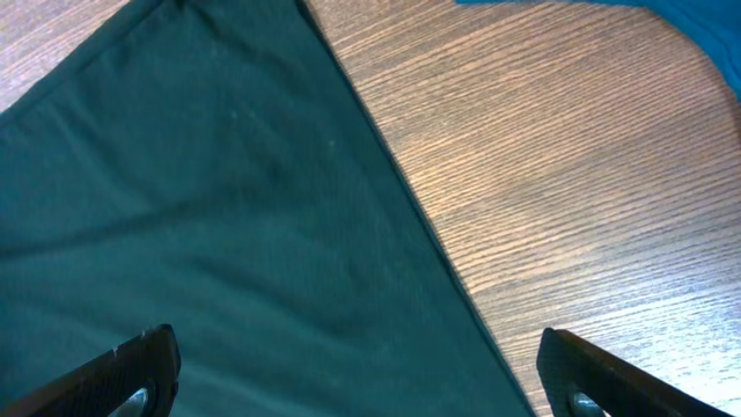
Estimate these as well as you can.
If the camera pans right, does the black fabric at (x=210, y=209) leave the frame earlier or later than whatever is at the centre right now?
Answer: Earlier
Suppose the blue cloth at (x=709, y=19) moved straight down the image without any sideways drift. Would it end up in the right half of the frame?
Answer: Yes
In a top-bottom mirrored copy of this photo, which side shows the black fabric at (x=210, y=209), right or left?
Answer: Left
